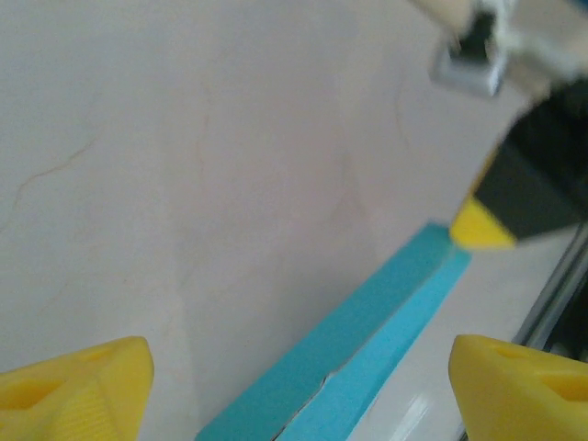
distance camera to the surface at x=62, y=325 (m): 0.272
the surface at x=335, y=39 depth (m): 0.553
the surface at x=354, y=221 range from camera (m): 0.391
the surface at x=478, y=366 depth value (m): 0.080
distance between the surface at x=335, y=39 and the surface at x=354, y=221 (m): 0.323
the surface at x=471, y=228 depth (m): 0.210
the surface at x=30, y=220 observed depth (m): 0.303
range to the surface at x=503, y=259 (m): 0.420
